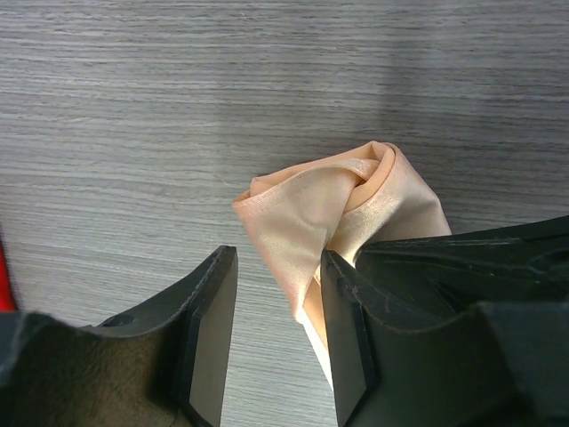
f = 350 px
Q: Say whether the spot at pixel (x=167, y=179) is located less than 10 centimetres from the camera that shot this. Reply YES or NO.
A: NO
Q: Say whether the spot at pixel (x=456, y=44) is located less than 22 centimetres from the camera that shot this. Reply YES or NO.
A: YES
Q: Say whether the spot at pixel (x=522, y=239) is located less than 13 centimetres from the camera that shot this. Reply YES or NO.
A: YES
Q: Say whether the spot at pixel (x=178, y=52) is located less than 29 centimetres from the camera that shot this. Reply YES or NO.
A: YES
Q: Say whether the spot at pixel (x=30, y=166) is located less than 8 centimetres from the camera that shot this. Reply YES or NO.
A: NO
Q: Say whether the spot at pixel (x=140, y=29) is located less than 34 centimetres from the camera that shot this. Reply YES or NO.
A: YES
